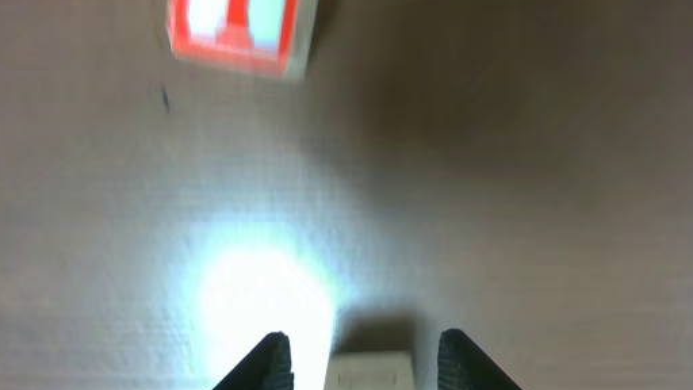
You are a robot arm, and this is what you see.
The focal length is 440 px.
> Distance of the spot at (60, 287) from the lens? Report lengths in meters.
Approximately 0.157 metres.
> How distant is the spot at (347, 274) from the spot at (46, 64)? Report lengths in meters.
It comes to 0.118 metres.
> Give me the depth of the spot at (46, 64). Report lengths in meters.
Maybe 0.141 metres.
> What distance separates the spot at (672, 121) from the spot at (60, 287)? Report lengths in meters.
Looks like 0.213 metres.
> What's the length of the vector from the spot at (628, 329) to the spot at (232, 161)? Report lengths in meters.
They're about 0.149 metres apart.
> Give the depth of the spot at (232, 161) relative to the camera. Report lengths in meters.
Its depth is about 0.145 metres.
